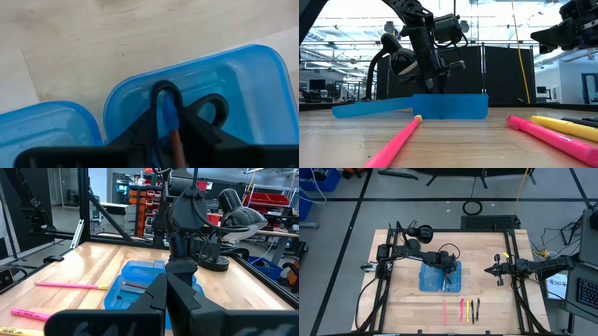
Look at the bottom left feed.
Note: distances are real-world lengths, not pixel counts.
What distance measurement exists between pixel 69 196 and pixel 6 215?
285.5 cm

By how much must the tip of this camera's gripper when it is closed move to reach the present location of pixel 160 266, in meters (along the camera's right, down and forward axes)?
(0.024, 0.029, 0.407)

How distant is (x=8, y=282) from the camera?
0.348 meters

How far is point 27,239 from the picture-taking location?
233.5 cm

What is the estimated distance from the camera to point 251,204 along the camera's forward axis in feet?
11.198

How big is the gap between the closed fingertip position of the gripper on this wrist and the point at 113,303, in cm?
26.9

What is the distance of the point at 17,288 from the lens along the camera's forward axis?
0.357m

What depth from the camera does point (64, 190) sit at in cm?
449.5

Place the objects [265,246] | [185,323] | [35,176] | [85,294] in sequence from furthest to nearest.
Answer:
[265,246], [35,176], [85,294], [185,323]

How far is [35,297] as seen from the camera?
1.104ft

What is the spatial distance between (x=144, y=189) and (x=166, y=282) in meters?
2.469

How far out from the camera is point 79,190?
2.127ft

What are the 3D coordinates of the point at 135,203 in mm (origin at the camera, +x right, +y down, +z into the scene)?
(-243, -820, 2519)

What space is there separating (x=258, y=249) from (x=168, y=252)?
12.050ft

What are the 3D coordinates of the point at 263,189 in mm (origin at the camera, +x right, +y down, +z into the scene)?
(3102, -1723, 4114)

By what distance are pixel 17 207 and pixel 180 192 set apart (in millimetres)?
2721

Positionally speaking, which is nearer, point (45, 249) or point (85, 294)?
point (85, 294)

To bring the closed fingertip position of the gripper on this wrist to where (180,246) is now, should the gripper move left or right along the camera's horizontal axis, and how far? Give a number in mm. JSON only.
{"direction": "right", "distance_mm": 56}

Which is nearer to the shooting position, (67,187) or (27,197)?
(27,197)

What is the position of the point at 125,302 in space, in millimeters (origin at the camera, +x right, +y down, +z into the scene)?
(-56, 116, 349)

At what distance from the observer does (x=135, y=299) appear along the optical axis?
1.196 feet

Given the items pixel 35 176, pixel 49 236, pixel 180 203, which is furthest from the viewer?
pixel 35 176

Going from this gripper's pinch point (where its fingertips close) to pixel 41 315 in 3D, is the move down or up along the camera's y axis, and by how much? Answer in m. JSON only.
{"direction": "down", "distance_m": 0.101}

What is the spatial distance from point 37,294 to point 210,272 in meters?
0.522

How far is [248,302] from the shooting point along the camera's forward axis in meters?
0.398

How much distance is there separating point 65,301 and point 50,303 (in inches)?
1.12

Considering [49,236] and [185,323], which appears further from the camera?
[49,236]
